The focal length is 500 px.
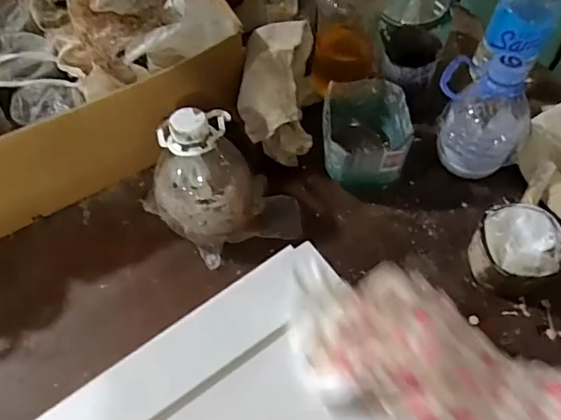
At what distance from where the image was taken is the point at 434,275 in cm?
46.9

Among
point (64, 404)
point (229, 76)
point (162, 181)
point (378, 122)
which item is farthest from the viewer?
point (378, 122)

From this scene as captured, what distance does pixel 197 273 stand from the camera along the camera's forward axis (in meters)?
0.465

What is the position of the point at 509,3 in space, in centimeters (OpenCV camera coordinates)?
(23.1, -20.8, 50.8)

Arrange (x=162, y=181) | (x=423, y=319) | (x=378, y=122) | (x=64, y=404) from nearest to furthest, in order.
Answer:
1. (x=423, y=319)
2. (x=64, y=404)
3. (x=162, y=181)
4. (x=378, y=122)

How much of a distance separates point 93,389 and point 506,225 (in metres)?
0.354

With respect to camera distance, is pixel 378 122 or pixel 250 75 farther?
pixel 378 122

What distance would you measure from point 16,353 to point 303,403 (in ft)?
0.835

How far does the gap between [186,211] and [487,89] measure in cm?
28.6

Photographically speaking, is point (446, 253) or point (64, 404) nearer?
point (64, 404)

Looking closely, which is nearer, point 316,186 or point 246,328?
point 246,328

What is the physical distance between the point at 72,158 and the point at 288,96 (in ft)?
0.718

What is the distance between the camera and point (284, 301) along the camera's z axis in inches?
14.21

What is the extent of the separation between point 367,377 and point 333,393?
34mm

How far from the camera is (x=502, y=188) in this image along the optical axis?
52.5 cm

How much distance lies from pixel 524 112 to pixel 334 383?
1.025ft

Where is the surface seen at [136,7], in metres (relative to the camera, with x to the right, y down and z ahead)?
(-0.136, -0.191, 0.474)

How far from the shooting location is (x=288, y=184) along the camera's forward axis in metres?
0.517

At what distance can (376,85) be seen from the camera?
1.677 ft

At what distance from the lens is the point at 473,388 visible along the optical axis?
290mm

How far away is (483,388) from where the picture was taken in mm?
291

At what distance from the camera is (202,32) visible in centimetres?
46.4

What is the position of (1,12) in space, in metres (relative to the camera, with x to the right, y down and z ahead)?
(-0.287, -0.204, 0.519)
